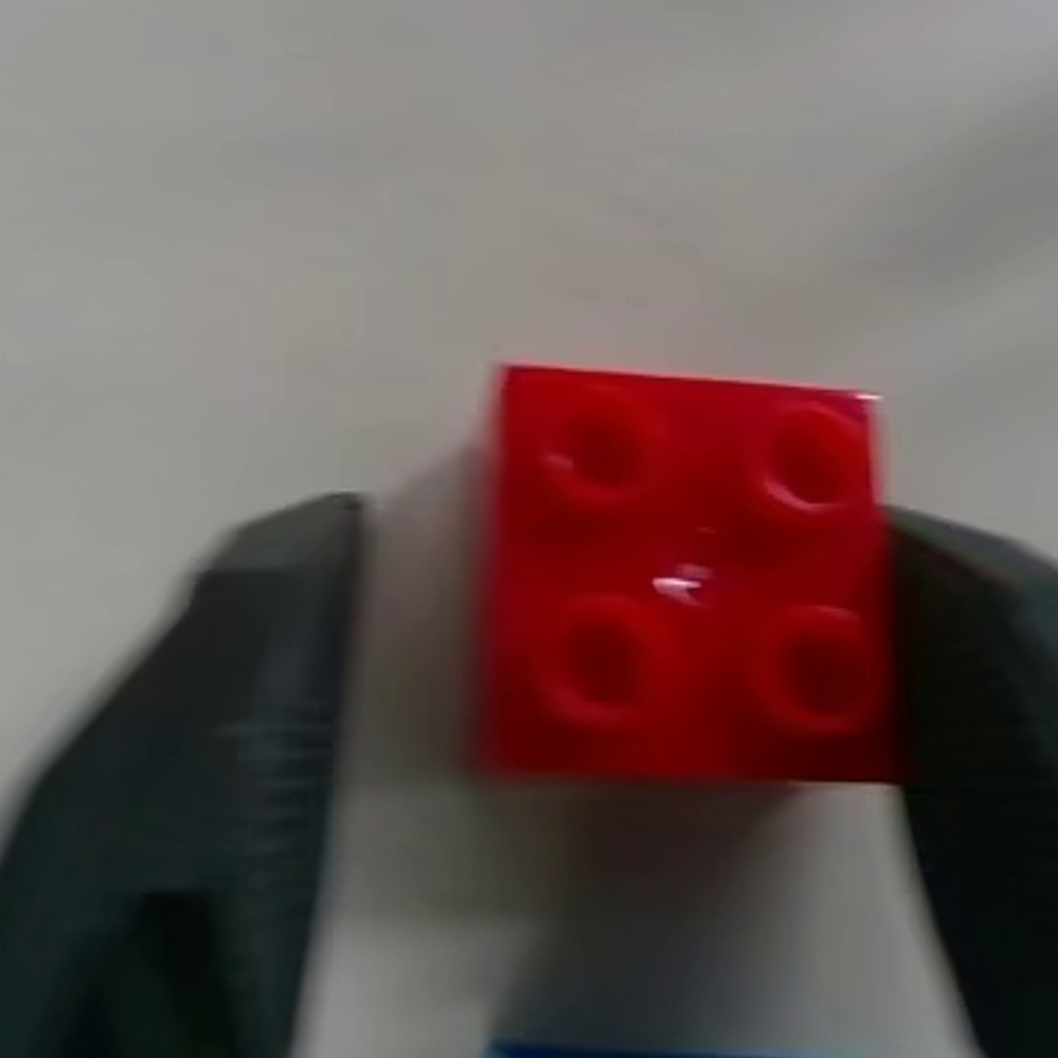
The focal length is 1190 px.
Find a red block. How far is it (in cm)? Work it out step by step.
Location: (687, 576)
Edge pixels: (482, 571), (889, 583)
Span in the image = sqrt((889 - 482)^2 + (583 - 571)^2) = 407 px
Actual span ≈ 3.2 cm
Depth = focal length * actual span / span in the image = 1190 * 3.2 / 407 = 9.4 cm
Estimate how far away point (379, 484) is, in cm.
10.6
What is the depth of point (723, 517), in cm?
9.3
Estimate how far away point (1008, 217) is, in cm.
12.2
